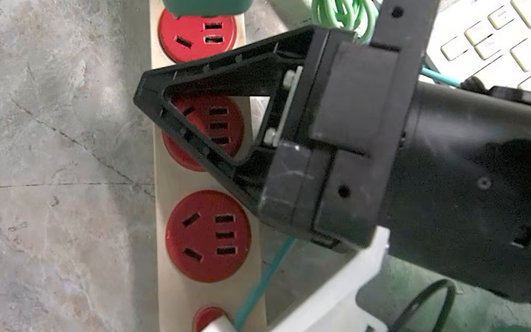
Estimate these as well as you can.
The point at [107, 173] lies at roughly 19.1cm from the camera.
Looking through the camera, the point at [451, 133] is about 11.4cm away.
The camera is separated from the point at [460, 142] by 11.3cm.
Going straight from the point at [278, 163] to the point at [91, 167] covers 12.8cm.
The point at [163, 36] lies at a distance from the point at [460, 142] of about 12.8cm.
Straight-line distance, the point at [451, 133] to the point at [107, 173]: 15.6cm.
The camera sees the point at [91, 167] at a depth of 19.0cm.
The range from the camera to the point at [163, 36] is 17.3cm.
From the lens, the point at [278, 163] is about 10.5cm away.
